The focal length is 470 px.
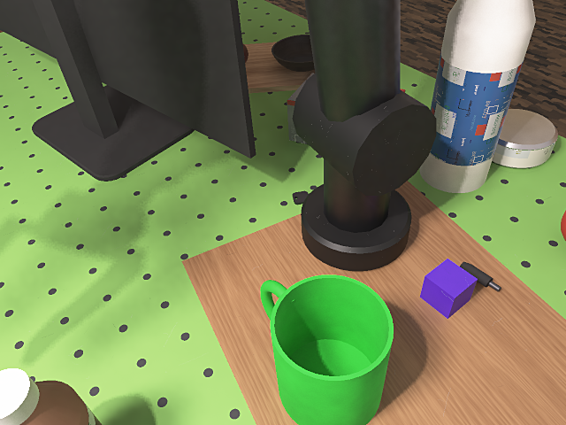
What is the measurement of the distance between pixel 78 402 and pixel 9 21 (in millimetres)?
682

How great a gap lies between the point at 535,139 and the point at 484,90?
143 mm

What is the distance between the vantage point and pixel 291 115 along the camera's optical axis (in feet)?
2.02

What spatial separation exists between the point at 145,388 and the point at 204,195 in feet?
0.81

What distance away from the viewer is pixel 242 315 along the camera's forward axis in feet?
1.46

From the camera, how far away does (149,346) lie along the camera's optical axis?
427 millimetres

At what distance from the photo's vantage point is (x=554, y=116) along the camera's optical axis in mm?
1728

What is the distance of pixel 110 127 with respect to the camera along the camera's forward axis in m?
0.66

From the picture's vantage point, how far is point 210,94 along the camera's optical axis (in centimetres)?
46.4

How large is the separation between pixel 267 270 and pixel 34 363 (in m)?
0.23

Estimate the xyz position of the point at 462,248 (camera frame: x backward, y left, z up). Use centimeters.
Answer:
(-49.1, -18.3, -3.7)

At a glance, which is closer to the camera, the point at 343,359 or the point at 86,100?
the point at 343,359

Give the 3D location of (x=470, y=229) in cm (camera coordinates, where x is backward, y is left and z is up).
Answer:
(-51.0, -19.9, -1.8)

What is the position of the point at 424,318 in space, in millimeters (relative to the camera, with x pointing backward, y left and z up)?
(-434, -128, -96)

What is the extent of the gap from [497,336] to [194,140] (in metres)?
0.45

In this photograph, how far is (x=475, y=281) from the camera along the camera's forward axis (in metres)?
0.42

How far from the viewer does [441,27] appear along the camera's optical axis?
7.583 ft

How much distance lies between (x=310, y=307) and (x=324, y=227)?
11.3 centimetres

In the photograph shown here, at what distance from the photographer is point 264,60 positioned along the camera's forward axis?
2.633ft
